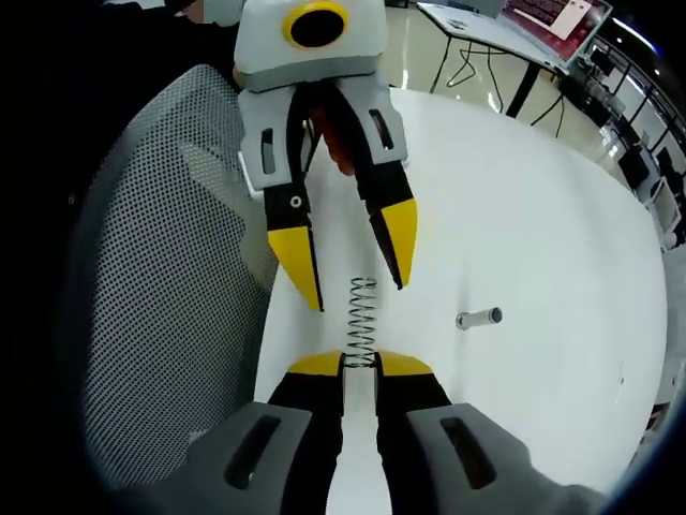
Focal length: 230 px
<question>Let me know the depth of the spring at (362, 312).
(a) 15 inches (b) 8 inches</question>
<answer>(b) 8 inches</answer>
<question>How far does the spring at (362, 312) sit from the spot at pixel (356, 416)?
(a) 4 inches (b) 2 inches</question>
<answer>(a) 4 inches</answer>
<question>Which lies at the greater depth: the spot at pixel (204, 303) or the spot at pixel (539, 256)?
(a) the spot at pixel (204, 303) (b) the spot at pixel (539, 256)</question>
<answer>(b) the spot at pixel (539, 256)</answer>
